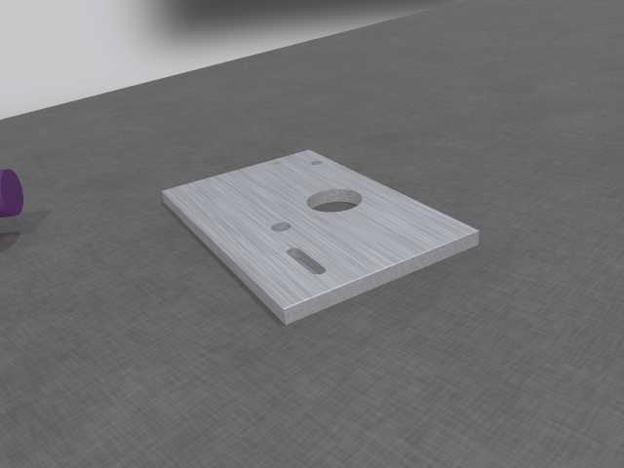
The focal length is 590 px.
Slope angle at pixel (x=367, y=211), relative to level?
0 degrees
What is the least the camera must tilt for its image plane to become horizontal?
63 degrees
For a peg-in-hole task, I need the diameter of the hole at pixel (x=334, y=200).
4 centimeters
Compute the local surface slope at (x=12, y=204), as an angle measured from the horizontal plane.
90 degrees
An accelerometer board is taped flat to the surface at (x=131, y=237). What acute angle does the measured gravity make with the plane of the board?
90 degrees
